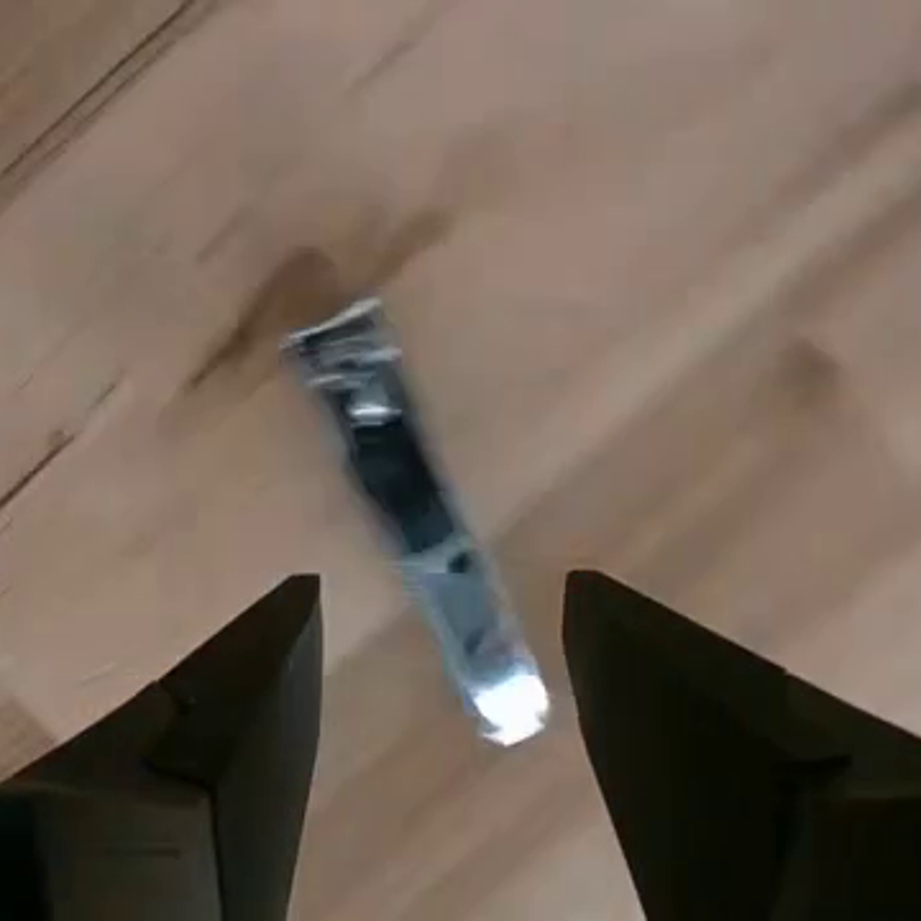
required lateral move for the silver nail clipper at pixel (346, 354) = left
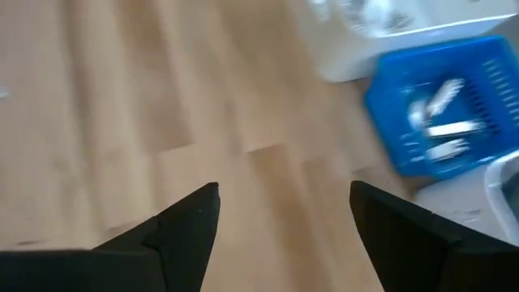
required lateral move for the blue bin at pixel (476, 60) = right
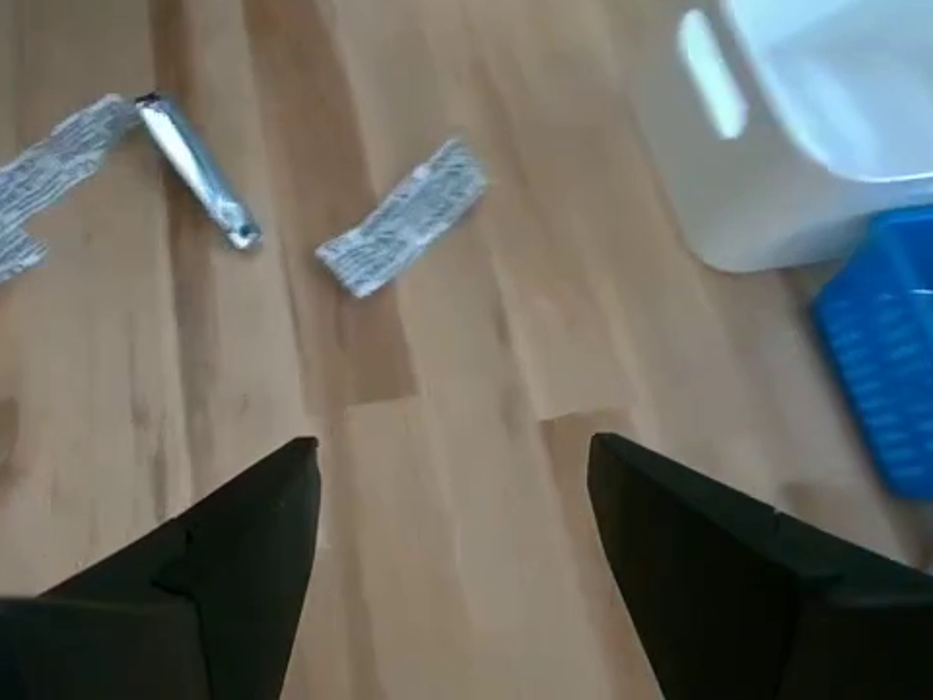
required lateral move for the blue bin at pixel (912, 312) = right
